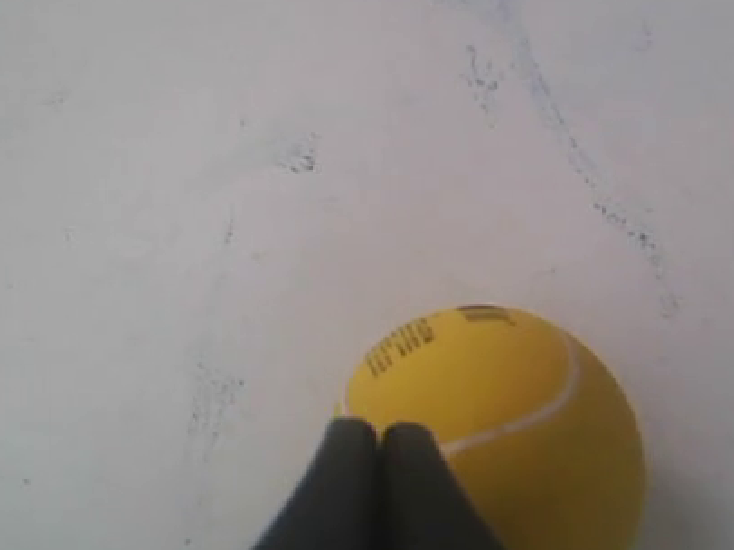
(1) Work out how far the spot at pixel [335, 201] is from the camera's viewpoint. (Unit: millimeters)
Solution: ~218 mm.
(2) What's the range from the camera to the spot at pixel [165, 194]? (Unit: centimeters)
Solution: ~22.5 cm.
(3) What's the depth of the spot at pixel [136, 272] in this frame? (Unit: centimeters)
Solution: ~22.1 cm.
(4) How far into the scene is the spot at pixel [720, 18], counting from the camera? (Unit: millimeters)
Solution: ~214 mm.
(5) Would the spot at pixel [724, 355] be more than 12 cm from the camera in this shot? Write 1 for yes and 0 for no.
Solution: 1
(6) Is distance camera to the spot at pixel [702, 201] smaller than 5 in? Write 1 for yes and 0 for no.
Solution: 0
